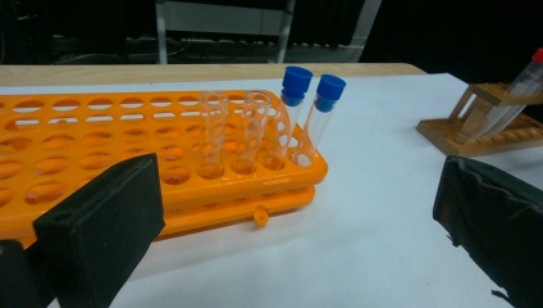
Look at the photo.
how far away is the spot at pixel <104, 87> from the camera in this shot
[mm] 322 mm
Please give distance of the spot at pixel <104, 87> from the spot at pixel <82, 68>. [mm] 99 mm
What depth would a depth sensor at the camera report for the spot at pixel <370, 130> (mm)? 359 mm
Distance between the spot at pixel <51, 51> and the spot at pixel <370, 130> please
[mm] 1892 mm
